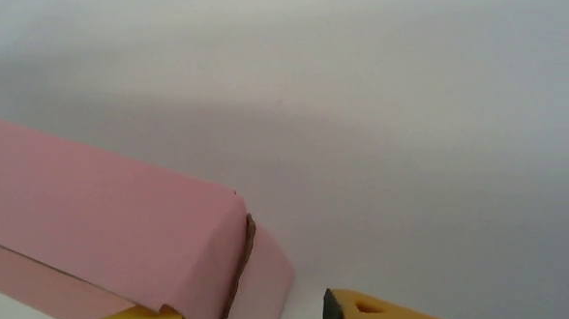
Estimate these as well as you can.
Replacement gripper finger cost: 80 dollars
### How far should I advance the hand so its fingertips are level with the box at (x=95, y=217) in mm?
9 mm

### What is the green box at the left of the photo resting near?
The box at the left is pink, not green, and it is near a plain pale grey surface.

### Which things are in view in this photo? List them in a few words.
Pink box, yellow-orange gripper parts, pale grey surface

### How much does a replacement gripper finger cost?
A replacement gripper finger costs 80 dollars.

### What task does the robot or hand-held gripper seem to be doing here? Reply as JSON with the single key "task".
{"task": "reaching for or handling a pink box"}

